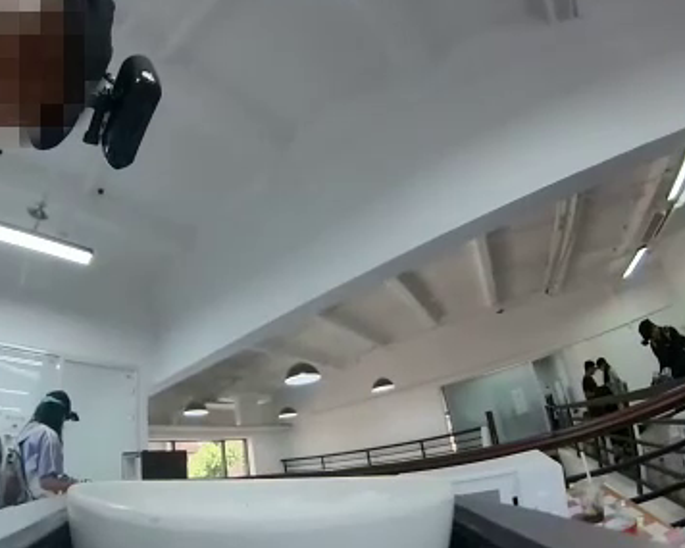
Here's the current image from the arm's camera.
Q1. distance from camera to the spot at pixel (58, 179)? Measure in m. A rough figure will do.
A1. Approximately 2.2 m.

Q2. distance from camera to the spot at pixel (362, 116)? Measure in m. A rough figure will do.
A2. Approximately 2.8 m.

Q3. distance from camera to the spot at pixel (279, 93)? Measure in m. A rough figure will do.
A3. Approximately 2.6 m.

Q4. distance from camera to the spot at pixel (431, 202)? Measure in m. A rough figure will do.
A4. Approximately 2.1 m.

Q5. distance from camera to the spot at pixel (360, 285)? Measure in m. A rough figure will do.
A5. Approximately 2.3 m.

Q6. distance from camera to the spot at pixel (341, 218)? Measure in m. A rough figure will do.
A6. Approximately 2.5 m.

